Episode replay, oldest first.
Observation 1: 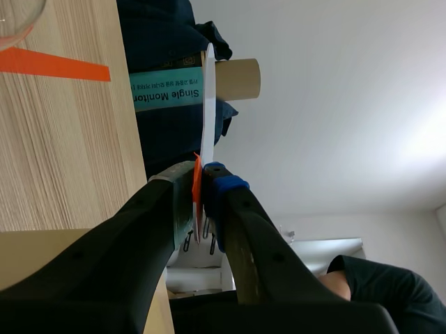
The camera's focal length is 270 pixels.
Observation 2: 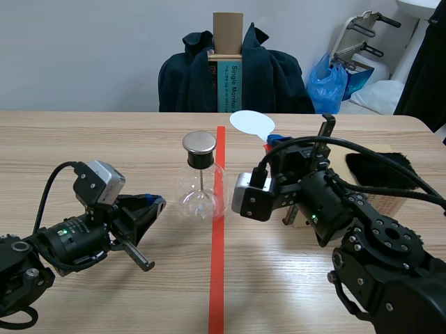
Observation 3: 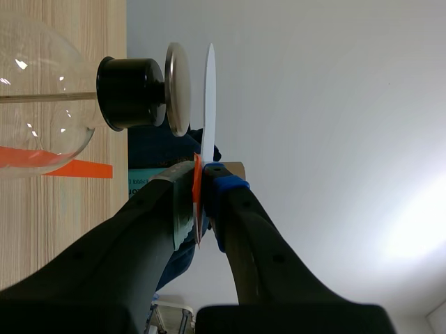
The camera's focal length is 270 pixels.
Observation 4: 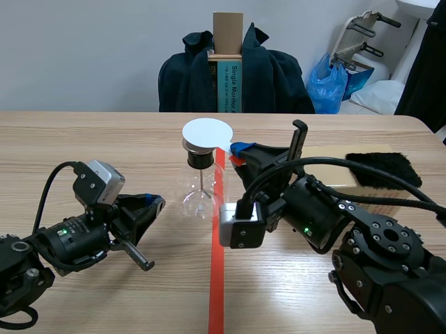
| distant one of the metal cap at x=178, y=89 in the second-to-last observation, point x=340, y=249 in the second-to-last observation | point x=340, y=249 in the second-to-last observation |
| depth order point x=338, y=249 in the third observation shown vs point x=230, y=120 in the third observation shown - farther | point x=338, y=249 in the third observation shown |
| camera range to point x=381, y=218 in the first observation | 7.9 ft |
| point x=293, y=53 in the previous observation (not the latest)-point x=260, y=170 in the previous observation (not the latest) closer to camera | point x=293, y=53 in the previous observation (not the latest) |
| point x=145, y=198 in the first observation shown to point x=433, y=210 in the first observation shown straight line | 9.4 ft |
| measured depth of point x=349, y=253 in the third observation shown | 5.2 ft |
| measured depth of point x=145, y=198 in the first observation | 0.3 ft |
